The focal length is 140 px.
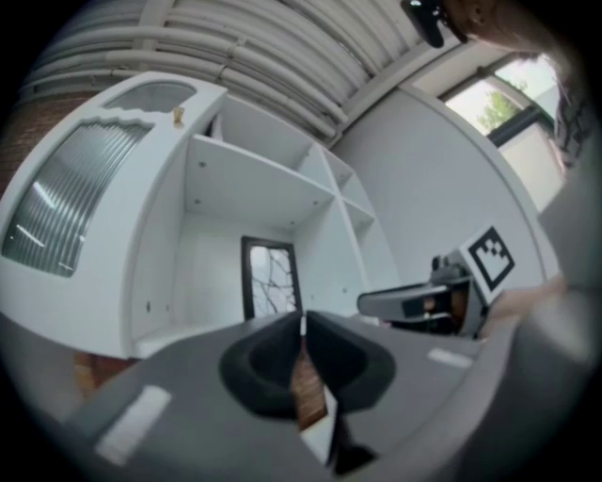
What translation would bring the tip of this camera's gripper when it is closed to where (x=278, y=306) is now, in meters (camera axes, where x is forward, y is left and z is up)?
(0.120, 0.046, -0.058)

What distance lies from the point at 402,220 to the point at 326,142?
0.951 m

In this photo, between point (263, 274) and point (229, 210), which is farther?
point (229, 210)

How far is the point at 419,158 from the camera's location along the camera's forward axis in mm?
711

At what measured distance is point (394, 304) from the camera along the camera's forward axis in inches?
5.19

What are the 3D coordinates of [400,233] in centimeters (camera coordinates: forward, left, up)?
(79.6, -62.9, 4.8)

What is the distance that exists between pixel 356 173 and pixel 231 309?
127.0cm

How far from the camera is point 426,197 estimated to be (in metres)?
0.684

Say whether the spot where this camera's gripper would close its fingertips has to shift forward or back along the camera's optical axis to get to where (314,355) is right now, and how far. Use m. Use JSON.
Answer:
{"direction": "back", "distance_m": 0.022}

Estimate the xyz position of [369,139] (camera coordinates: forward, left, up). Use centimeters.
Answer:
(103.0, -60.1, 90.1)

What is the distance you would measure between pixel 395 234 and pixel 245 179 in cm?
90.6

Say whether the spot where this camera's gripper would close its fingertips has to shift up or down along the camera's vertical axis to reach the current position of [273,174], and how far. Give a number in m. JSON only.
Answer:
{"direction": "up", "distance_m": 0.206}

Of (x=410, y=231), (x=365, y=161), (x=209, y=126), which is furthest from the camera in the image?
(x=365, y=161)

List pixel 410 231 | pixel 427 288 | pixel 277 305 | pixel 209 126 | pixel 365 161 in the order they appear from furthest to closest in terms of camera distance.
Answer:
pixel 365 161, pixel 410 231, pixel 209 126, pixel 277 305, pixel 427 288

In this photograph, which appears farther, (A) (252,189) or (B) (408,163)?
(B) (408,163)

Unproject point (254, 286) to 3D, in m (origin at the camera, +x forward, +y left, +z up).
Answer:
(0.219, 0.076, -0.074)

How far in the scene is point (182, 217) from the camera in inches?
12.27

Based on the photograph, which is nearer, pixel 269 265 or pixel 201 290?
pixel 269 265

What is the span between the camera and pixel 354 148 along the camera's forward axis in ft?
3.782

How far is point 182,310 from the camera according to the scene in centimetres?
26.1

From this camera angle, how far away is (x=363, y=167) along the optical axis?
41.68 inches

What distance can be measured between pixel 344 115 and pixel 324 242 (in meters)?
1.183

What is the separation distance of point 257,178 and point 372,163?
108.6 cm

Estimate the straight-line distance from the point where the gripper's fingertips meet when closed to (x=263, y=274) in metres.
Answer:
0.148

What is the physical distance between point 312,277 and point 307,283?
3.5cm

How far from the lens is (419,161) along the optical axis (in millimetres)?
717

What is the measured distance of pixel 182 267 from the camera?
0.295 metres
